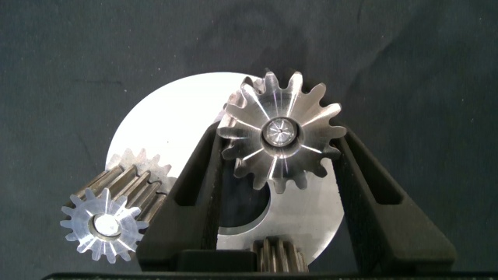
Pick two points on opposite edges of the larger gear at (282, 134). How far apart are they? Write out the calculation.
Real size ~ 4.4 cm
Opposite edges: (270, 71), (291, 180)
Size in the image = sqrt((291 - 270)**2 + (180 - 71)**2) = 111 px
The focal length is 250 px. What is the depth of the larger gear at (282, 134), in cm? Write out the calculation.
Distance = focal length * real size / size in the image = 250 * 4.4 / 111 = 9.9 cm
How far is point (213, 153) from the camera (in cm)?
9.8
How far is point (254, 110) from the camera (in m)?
0.100
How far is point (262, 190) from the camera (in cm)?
14.5
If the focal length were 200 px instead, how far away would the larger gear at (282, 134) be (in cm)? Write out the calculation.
Distance = focal length * real size / size in the image = 200 * 4.4 / 111 = 7.9 cm
